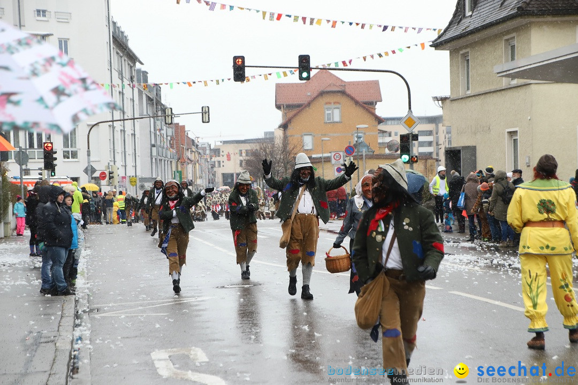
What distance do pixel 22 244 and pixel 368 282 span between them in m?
18.5

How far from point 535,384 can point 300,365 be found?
6.43 feet

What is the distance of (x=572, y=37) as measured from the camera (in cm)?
2444

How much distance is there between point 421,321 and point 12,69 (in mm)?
5719

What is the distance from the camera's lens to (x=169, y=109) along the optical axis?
45.6 m

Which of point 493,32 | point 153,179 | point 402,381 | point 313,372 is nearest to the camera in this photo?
point 402,381

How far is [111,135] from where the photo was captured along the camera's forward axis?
54094mm

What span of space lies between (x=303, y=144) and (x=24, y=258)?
2286 inches

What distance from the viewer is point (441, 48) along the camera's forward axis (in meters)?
29.9

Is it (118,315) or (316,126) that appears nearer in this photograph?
(118,315)

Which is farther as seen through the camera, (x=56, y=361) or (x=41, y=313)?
(x=41, y=313)

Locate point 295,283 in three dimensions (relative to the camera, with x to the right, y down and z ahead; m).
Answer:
(0.09, 1.28, 9.98)

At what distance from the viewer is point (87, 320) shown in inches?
351

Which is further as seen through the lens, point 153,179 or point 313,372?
point 153,179

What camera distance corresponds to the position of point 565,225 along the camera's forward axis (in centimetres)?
709

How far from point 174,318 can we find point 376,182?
4.43m

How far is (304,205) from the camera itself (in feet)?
31.6

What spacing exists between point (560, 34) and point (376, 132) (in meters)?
51.9

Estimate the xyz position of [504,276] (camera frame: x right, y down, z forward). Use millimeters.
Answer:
(3562, 1381, 11734)

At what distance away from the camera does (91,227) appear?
107ft

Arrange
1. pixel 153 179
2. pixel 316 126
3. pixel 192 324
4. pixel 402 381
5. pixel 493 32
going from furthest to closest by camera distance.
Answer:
1. pixel 316 126
2. pixel 153 179
3. pixel 493 32
4. pixel 192 324
5. pixel 402 381

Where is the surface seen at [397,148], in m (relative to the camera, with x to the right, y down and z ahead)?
(4.49, -1.82, 29.31)

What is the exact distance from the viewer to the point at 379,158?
184 ft
